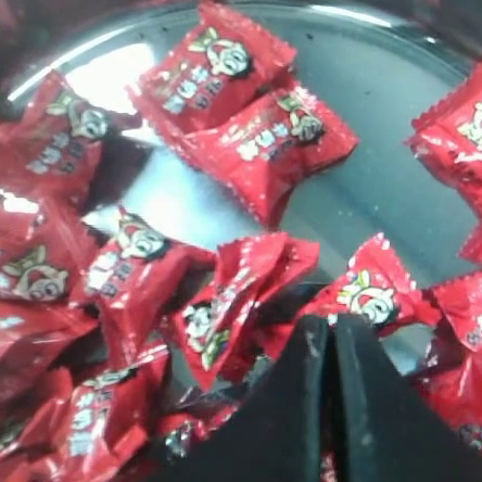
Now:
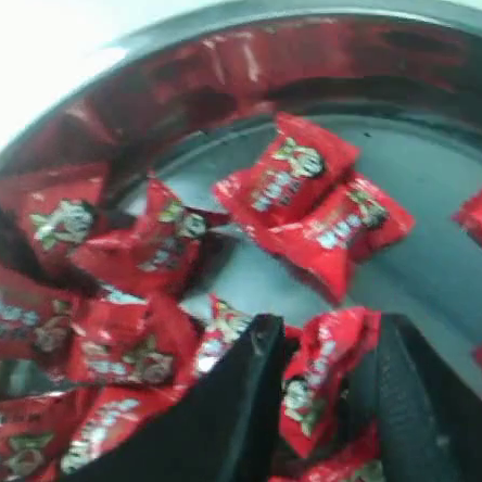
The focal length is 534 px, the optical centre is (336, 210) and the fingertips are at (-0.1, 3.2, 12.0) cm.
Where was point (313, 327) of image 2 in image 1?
[230, 252]
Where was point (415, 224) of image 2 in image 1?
[357, 141]
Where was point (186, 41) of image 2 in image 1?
out of view
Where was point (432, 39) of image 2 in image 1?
out of view
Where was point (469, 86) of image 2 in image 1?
out of view
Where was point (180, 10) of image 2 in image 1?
out of view
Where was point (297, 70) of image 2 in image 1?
out of view
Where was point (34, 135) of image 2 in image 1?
out of view
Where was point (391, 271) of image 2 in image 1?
[327, 194]
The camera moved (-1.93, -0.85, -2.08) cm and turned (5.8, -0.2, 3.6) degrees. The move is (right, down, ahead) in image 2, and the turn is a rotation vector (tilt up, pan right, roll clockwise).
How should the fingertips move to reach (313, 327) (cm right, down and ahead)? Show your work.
Same point in image 1: (230, 252)
Lens distortion: small
With the camera's turn undone = (230, 252) rotated by (-5.8, 0.2, -3.6) degrees = (235, 314)
Parallax in x = 235 - 313 = -78 px
Pixels from centre = 235 - 336 = -101 px
Depth = (focal length × move right - pixels from centre × move ahead) / parallax = (534 × (-1.93) - (-101) × (-2.08)) / (-78) = (-1030.62 - 210.08) / (-78) = -1240.7 / (-78) = 15.9 cm
Right of the camera = (x - centre x) × depth / focal length = (313 - 336) × 15.9 / 534 = -0.7 cm
Down from the camera = (y - centre y) × depth / focal length = (327 - 210) × 15.9 / 534 = 3.5 cm
From the fingertips = (right, down, depth) - fingertips = (-0.7, 3.5, 15.9) - (-0.1, 3.2, 12.0) = (-0.6, 0.3, 3.9) cm
Between the fingers? no
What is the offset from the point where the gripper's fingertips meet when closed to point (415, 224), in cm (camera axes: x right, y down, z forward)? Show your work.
Same point in image 1: (357, 141)
Lens distortion: small
With the camera's turn undone = (357, 141) rotated by (-5.8, 0.2, -3.6) degrees = (356, 194)
Parallax in x = 356 - 415 = -59 px
Pixels from centre = 356 - 336 = 20 px
Depth = (focal length × move right - pixels from centre × move ahead) / parallax = (534 × (-1.93) - 20 × (-2.08)) / (-59) = (-1030.62 - (-41.6)) / (-59) = -989.02 / (-59) = 16.8 cm
Right of the camera = (x - centre x) × depth / focal length = (415 - 336) × 16.8 / 534 = 2.5 cm
Down from the camera = (y - centre y) × depth / focal length = (224 - 210) × 16.8 / 534 = 0.4 cm
From the fingertips = (right, down, depth) - fingertips = (2.5, 0.4, 16.8) - (-0.1, 3.2, 12.0) = (2.6, -2.8, 4.8) cm
Between the fingers? no
